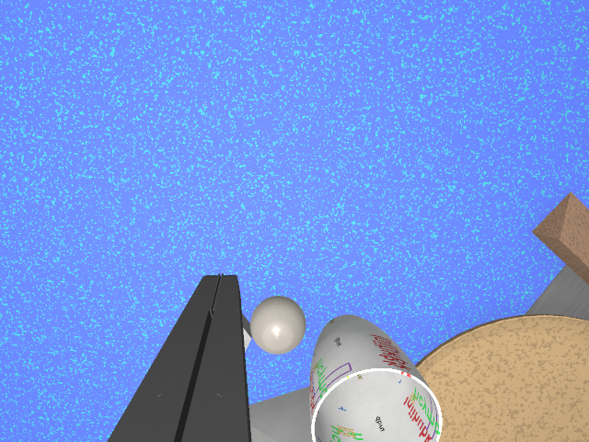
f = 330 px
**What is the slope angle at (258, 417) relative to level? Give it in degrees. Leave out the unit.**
90

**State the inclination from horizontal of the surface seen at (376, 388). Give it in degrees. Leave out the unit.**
77

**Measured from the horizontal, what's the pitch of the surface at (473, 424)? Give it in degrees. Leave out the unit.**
0

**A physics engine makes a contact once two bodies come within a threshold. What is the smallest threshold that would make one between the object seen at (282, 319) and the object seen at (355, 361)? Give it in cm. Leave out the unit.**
1.1

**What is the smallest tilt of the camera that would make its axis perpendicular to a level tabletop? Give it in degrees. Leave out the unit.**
10

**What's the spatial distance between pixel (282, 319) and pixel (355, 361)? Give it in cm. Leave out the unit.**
6.2

